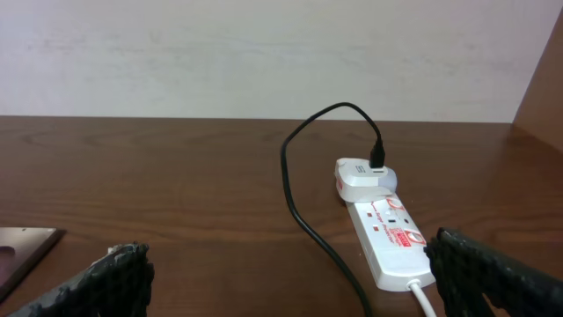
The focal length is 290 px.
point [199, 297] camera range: 256 mm.
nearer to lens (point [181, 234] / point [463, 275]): Point [463, 275].
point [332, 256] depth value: 294 mm.
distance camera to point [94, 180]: 402 mm.
